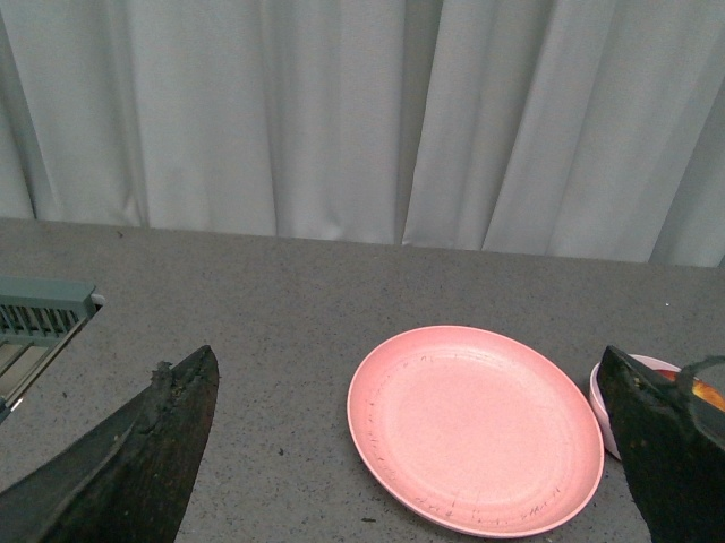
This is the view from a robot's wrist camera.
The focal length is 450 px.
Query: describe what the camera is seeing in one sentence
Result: An empty pink plate sits on a speckled dark grey surface between two dark gripper fingers, with a partly hidden bowl at the right, a grey-green slotted rack at the left and a pale curtain behind.
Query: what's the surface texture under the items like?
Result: dark grey with fine speckles
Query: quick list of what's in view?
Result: pink plate, bowl with reddish-orange contents, grey-green slotted rack, curtain, gripper fingers
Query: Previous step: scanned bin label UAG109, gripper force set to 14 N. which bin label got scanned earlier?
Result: The scanned bin label was UAG109.
Query: Tell me the depth offset from the plate at pixel (476, 428) to the grey slatted fixture at pixel (40, 317). Report lengths in centimeters.
Result: 16.1 cm
Query: distance from camera to the spot at (636, 17), in centimeters?
Result: 53.2 cm
